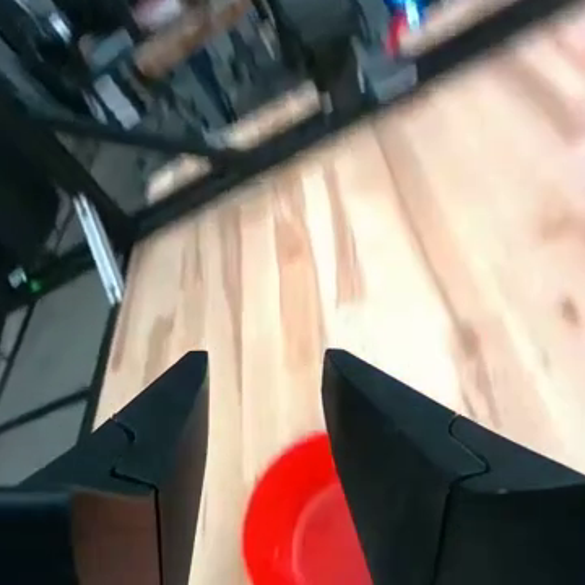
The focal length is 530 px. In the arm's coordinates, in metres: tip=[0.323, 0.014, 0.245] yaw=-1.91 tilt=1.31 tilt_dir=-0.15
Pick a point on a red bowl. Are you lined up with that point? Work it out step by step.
Red bowl: at (301, 546)
Where the gripper would land if it went straight down: below the picture
Error right in the picture ≈ -0.123 m
Error up in the picture ≈ 0.093 m
Picture right, in the arm's axes = (cos(yaw), sin(yaw)) = (cos(-1.91), sin(-1.91)) = (-0.333, -0.943)
Picture up, in the arm's axes = (-sin(yaw), cos(yaw)) = (0.943, -0.333)
Move = error right × picture right + error up × picture up = -0.123 × (-0.333, -0.943) + 0.093 × (0.943, -0.333) = (0.129, 0.085) m
New position = tip + move = (0.323, 0.014) + (0.129, 0.085) = (0.452, 0.099) m
Length of the move = √(0.129² + 0.085²) = 0.154 m
Lined up (within 0.02 m)? 0.154 ≥ 0.02, so no
